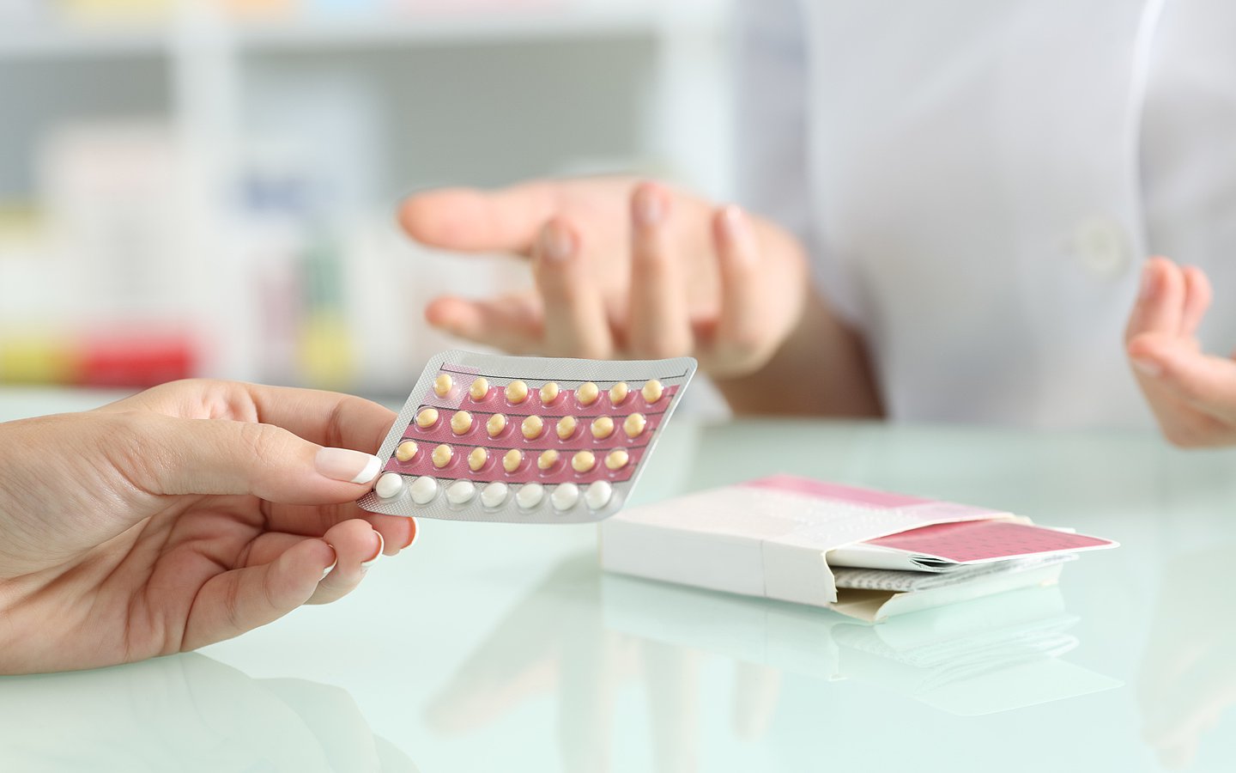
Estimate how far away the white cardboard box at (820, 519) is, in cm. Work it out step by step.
Edges: (629, 510), (1057, 579)
Physical size ~ 13.9 cm
Size in the image = sqrt((1057 - 629)**2 + (579 - 510)**2) = 434 px
Focal length ~ 2870 px
Distance from the camera = focal length * physical size / size in the image = 2870 * 13.9 / 434 = 91.9 cm
